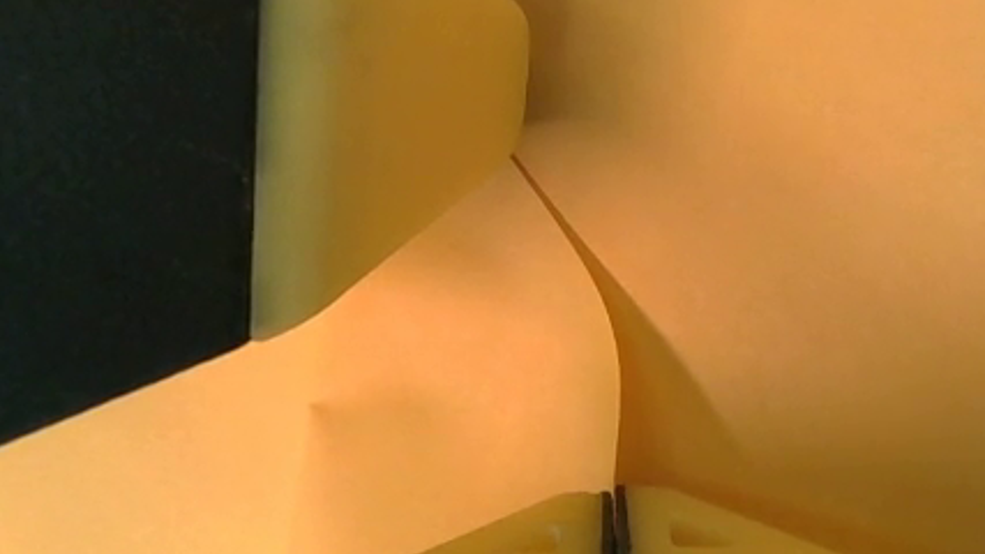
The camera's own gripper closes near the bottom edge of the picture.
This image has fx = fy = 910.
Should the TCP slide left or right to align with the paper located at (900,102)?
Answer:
right
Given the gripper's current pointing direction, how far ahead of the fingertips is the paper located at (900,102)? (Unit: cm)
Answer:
1.6
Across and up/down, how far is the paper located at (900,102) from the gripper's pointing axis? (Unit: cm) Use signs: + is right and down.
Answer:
[2.7, -4.1]
